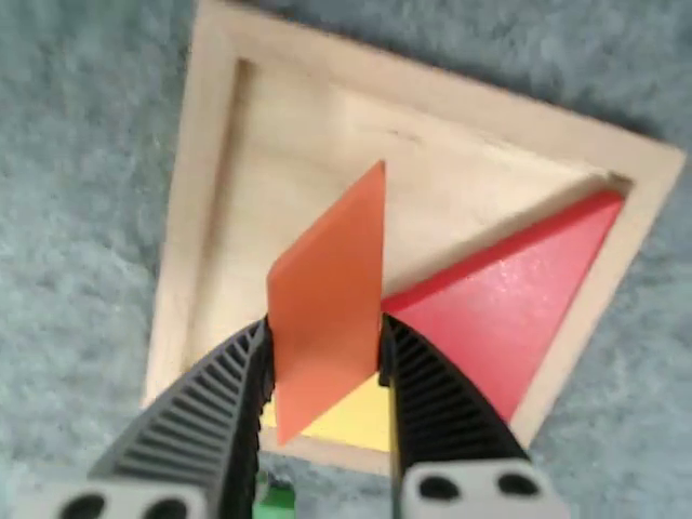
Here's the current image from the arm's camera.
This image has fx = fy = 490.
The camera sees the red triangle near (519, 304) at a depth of 14 cm.
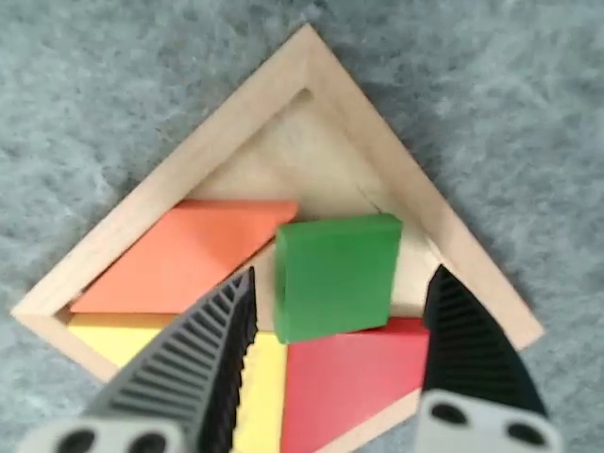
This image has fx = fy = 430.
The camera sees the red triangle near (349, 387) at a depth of 15 cm.
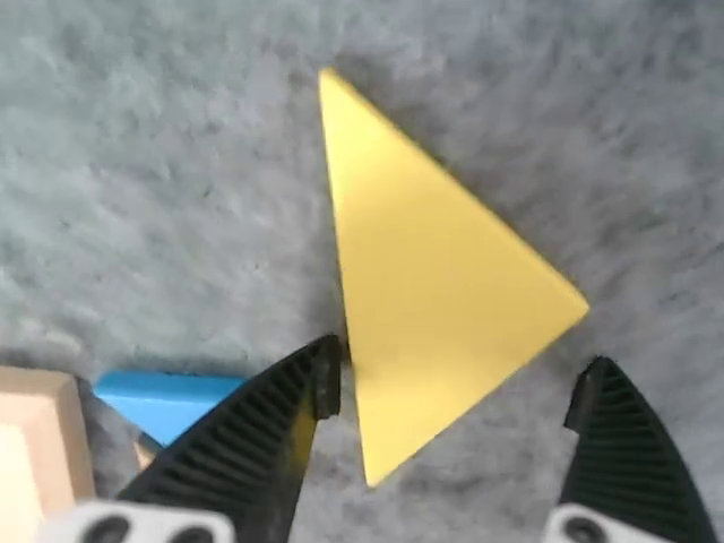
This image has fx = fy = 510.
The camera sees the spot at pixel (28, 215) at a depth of 11 cm.
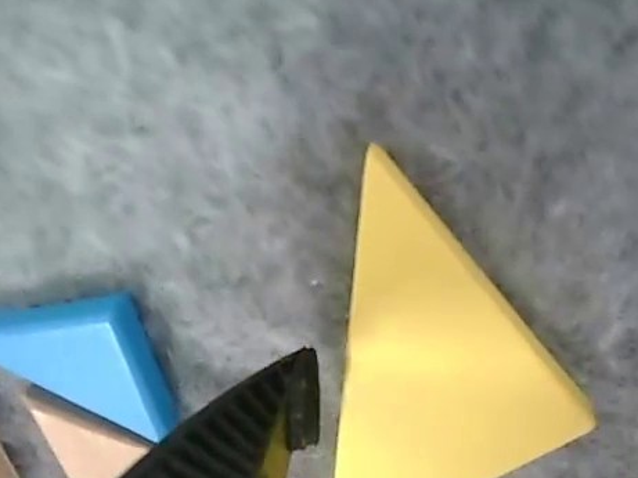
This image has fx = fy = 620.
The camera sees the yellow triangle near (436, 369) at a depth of 12 cm.
